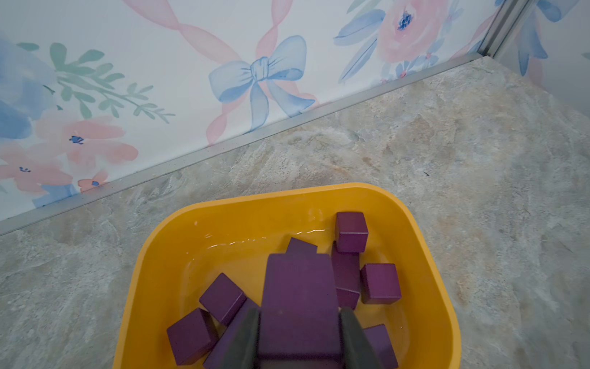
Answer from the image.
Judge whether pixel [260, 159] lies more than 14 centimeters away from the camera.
yes
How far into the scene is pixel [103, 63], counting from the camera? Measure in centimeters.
I'd say 25.4 centimeters.
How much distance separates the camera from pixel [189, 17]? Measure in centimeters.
Approximately 25.8 centimeters.
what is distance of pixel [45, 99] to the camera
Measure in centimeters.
Pixel [45, 99] sits about 25.4 centimeters away.
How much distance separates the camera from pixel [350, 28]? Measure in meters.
0.351 meters, roughly.
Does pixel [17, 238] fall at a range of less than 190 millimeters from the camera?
no
